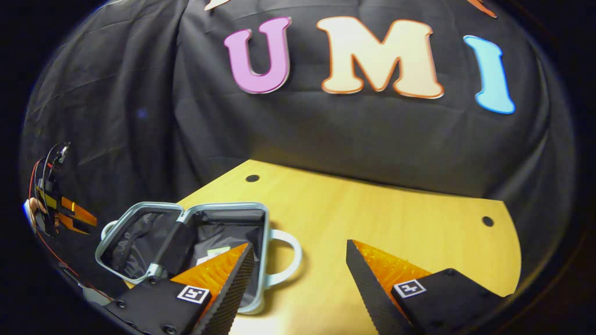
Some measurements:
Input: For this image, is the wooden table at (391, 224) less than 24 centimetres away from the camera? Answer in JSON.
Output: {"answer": false}
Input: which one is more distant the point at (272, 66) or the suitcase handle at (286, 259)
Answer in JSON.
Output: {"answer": "point at (272, 66)"}
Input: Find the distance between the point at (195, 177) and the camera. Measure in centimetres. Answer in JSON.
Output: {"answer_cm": 110}
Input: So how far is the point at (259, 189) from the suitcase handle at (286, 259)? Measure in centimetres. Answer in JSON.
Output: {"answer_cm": 34}
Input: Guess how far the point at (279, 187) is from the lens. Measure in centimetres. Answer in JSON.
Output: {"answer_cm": 68}
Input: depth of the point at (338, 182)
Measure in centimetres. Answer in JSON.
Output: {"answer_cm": 68}
